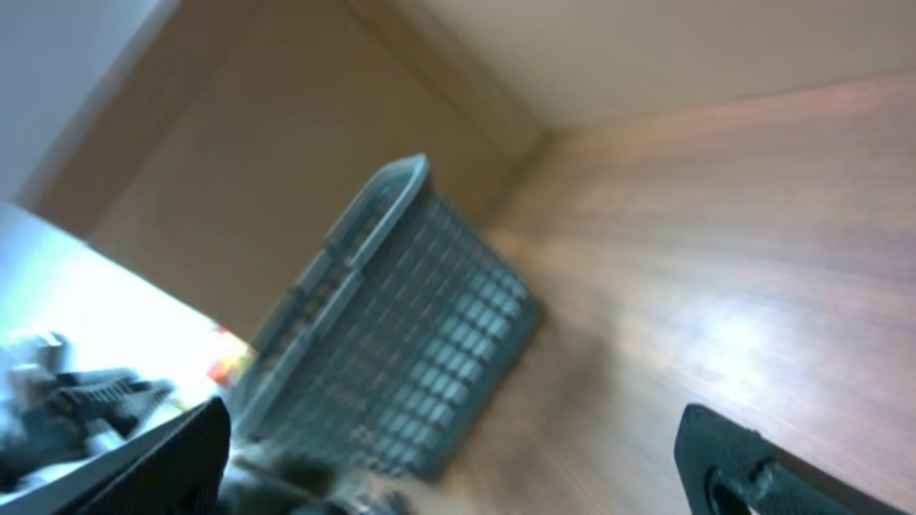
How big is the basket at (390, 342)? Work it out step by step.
Actual size ≈ 35.2 cm
Edge pixels: (313, 458), (466, 224)
Size in the image = √((466 - 313)² + (458 - 224)²) = 280 px
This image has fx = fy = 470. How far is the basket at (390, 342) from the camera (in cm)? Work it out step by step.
Distance = focal length · actual size / size in the image = 470 · 35.2 / 280 = 59.1 cm
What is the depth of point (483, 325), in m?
0.65
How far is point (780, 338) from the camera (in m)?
0.40
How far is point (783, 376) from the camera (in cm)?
37.9
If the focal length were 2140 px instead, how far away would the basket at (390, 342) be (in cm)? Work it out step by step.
Distance = focal length · actual size / size in the image = 2140 · 35.2 / 280 = 269.0 cm
